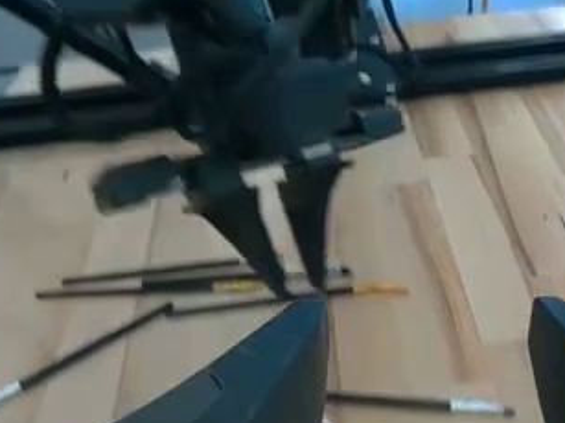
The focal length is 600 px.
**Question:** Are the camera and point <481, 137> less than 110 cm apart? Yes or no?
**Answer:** Yes

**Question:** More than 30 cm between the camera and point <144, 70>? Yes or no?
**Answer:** Yes

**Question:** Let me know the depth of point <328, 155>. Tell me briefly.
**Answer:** Judging by eye, point <328, 155> is 34.2 cm from the camera.

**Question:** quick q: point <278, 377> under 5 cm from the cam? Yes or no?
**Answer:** No

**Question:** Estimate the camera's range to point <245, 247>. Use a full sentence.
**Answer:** From where the picture was taken, point <245, 247> is about 34.3 cm away.

